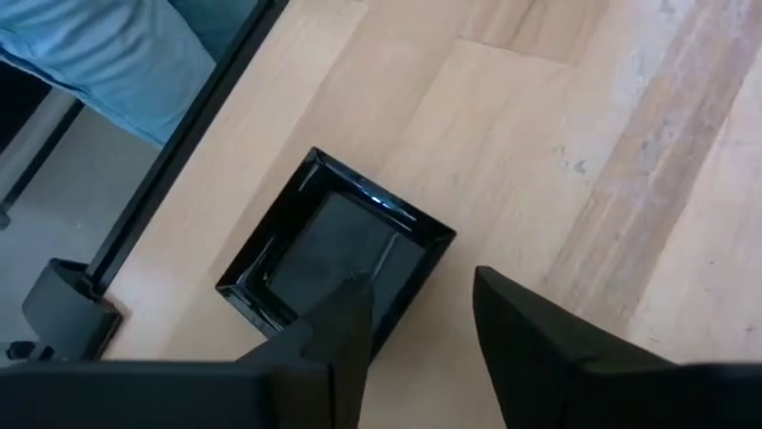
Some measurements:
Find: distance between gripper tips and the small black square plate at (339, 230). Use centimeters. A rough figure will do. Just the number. 5
